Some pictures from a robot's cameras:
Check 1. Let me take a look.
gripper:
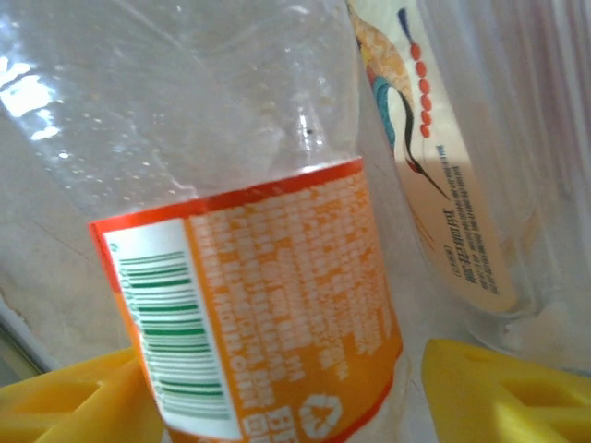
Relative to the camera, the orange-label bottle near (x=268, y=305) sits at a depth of 5.6cm.
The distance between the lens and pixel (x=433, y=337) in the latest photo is 11.9cm.
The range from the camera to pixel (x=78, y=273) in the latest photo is 10.2cm.
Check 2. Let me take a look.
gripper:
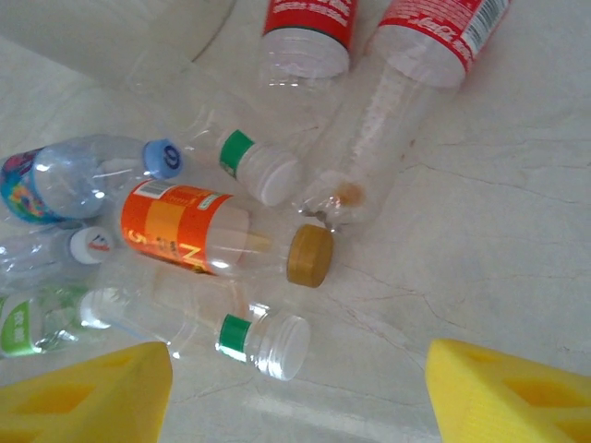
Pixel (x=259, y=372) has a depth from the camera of 27.0cm.
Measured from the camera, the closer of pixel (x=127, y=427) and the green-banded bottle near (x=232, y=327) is pixel (x=127, y=427).
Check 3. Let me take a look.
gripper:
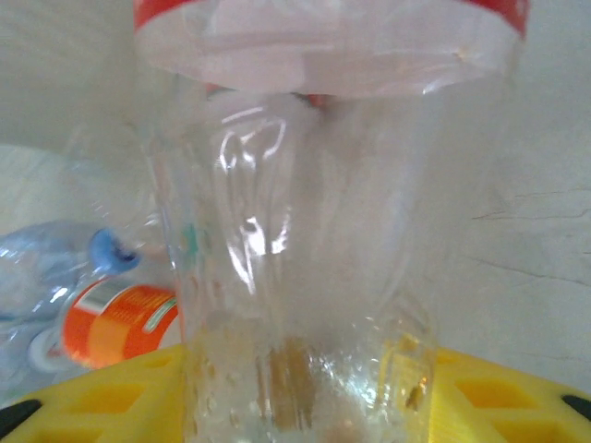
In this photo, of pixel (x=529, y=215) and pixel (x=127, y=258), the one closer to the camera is pixel (x=529, y=215).
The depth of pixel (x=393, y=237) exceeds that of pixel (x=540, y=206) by 2.9cm.
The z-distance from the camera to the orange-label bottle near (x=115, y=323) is 19.7cm.
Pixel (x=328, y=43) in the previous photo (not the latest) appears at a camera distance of 22.7cm.
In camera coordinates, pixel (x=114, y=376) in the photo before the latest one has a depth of 7.1cm.
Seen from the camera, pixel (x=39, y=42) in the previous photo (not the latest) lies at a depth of 25.7cm.
